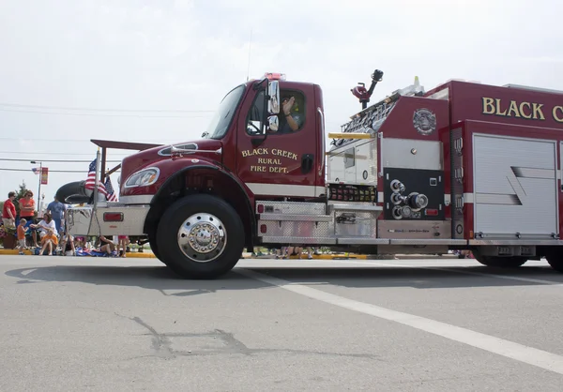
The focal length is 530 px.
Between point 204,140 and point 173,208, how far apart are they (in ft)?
4.03

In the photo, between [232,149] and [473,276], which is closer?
[232,149]

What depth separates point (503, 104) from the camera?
30.7 feet

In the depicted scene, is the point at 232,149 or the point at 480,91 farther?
the point at 480,91

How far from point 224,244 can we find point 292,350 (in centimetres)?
356

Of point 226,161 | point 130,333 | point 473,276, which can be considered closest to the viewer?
point 130,333

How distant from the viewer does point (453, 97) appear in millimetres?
9023

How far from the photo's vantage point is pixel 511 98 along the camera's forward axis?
9.44 meters

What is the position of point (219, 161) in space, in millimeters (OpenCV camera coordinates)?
(-894, -490, 7590)

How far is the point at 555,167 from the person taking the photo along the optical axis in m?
9.37

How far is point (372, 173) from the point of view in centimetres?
858

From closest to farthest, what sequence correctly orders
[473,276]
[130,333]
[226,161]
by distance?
[130,333], [226,161], [473,276]

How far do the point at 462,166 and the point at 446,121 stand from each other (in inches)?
33.3

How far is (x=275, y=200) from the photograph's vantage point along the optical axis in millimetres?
7875

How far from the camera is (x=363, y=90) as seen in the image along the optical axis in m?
10.4

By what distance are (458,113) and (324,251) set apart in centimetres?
1016

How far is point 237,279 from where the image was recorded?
7.49 metres

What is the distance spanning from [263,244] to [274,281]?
0.62m

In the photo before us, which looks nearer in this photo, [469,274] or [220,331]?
[220,331]

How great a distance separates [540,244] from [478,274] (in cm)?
115

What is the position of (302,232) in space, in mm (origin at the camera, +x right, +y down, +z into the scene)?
(309, 530, 7770)

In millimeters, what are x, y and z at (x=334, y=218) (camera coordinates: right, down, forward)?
(795, 345, 7949)

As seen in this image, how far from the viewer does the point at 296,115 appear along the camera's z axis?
8031 mm
